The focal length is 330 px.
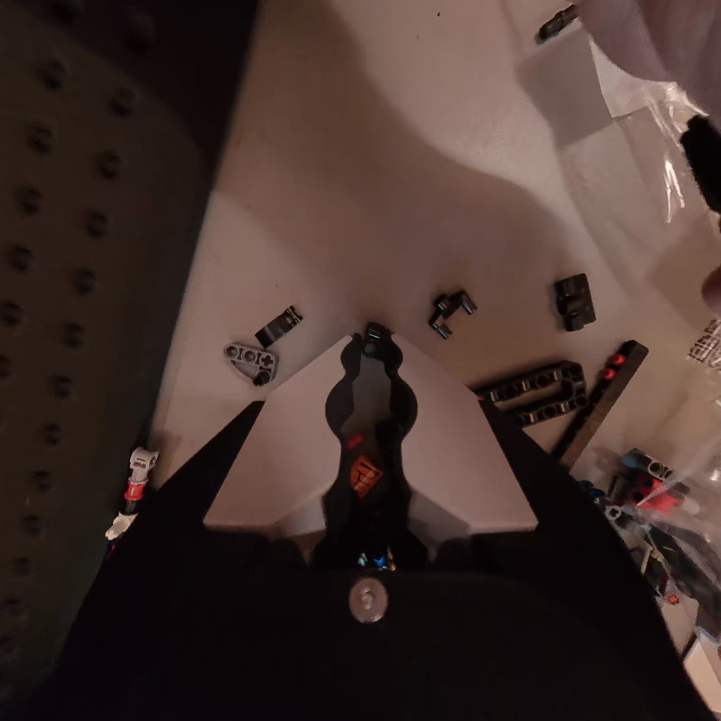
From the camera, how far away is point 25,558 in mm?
150

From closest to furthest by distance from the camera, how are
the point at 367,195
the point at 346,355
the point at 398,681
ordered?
the point at 398,681 → the point at 346,355 → the point at 367,195

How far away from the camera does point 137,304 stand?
0.14m

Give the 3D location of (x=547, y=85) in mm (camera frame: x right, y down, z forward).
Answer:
(81, -118, 143)

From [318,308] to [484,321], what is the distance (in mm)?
79

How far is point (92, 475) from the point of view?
0.15 meters

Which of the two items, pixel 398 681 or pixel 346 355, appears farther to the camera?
pixel 346 355

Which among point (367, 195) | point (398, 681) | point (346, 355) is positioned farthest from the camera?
point (367, 195)

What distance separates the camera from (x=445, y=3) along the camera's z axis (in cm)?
13.8

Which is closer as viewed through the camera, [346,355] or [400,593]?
[400,593]

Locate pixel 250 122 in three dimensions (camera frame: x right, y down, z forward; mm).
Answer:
(-46, -99, 144)

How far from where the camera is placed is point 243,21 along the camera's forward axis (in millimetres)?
131

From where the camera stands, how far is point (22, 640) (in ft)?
0.51

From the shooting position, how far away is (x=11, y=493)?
14.6cm

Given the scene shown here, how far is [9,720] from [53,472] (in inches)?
5.19

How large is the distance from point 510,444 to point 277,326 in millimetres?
109

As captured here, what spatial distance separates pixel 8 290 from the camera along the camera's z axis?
134 mm

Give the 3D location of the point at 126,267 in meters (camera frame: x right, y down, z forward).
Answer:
(-0.091, -0.036, 0.135)

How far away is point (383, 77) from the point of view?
0.467 ft

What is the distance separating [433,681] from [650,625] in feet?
0.12

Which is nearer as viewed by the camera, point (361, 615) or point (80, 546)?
point (361, 615)

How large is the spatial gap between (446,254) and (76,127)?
148 millimetres

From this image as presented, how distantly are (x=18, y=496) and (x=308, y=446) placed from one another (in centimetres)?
15.2
